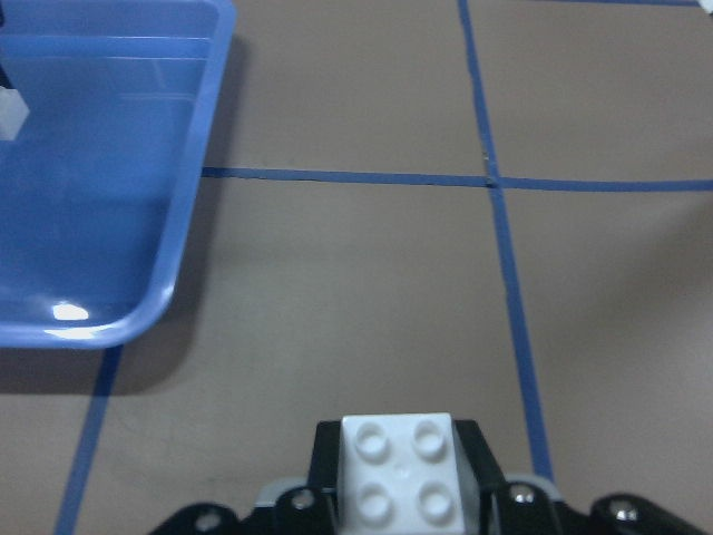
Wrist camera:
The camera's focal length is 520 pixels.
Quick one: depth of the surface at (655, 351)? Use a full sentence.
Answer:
The distance between the lens and the surface at (655, 351) is 30.8 cm.
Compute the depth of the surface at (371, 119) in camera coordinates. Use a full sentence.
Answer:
The image puts the surface at (371, 119) at a depth of 41.2 cm.
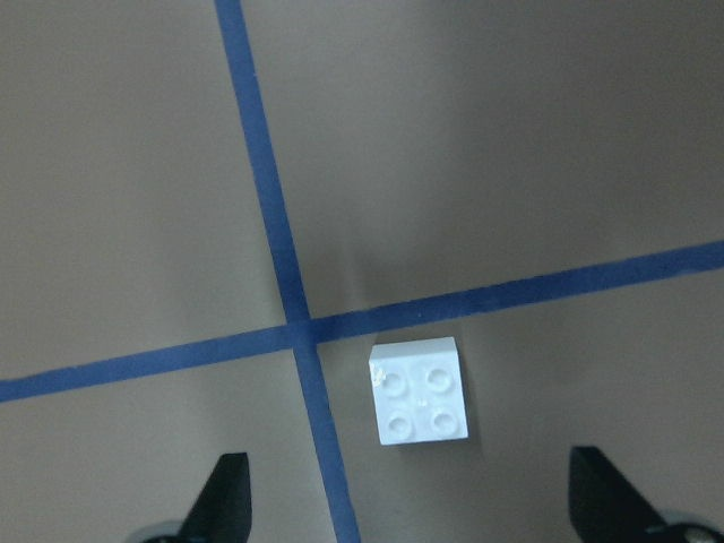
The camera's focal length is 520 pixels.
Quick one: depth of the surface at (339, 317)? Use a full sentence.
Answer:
The distance between the lens and the surface at (339, 317) is 20.0 cm.
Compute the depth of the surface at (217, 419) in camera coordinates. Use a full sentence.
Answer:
The image puts the surface at (217, 419) at a depth of 21.1 cm.
